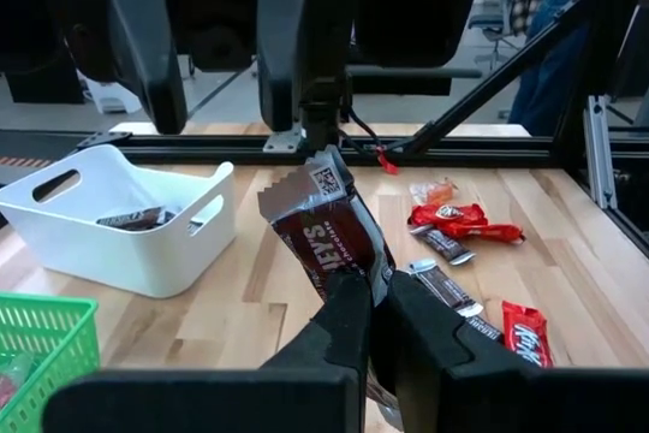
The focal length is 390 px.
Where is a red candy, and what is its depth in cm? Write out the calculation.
Position in the image: (524, 319)
Opposite edges: (505, 335), (546, 332)
Apparent size = sqrt((546 - 505)^2 + (335 - 332)^2) = 41 px
Actual size: about 3.4 cm
Depth = focal length * actual size / apparent size = 390 * 3.4 / 41 = 32.3 cm
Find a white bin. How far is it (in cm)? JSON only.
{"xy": [150, 262], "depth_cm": 32.7}
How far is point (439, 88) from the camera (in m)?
0.923
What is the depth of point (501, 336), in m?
0.309
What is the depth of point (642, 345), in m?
0.311
